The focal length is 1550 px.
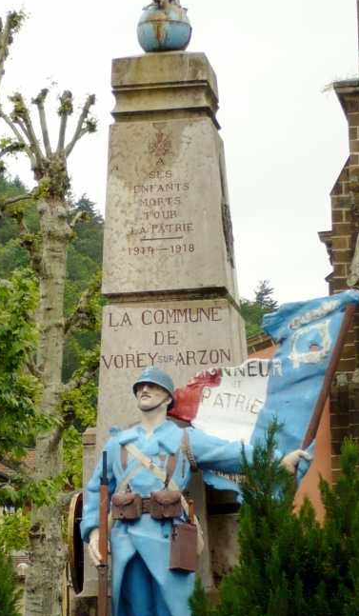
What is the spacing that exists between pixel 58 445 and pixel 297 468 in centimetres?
1744

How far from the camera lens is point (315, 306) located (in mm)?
8643

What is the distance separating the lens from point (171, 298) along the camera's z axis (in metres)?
9.29

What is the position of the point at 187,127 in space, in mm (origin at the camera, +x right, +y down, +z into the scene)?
(46, -1101, 9549)

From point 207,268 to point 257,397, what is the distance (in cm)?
101

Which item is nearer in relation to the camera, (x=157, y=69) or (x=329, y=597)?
(x=329, y=597)

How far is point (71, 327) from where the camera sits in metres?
25.6

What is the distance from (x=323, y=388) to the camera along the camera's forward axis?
8.49 m

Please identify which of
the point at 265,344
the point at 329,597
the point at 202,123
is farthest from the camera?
the point at 265,344

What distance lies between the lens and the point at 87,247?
75905 millimetres

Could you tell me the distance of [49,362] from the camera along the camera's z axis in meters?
25.5

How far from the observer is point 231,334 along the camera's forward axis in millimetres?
9218

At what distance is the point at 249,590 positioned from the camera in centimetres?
640

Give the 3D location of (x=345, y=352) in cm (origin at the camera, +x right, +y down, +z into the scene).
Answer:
(276, 75, 2595)

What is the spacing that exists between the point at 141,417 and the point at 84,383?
1750 centimetres

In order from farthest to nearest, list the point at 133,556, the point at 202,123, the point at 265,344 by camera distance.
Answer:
the point at 265,344 → the point at 202,123 → the point at 133,556

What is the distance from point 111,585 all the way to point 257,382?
1427mm

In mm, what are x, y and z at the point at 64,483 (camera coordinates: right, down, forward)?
(-1746, 2655, 23436)

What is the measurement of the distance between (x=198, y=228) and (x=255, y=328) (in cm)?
5703

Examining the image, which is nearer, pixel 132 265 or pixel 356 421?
pixel 132 265

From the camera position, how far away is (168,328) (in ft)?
30.4

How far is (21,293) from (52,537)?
5.57 meters
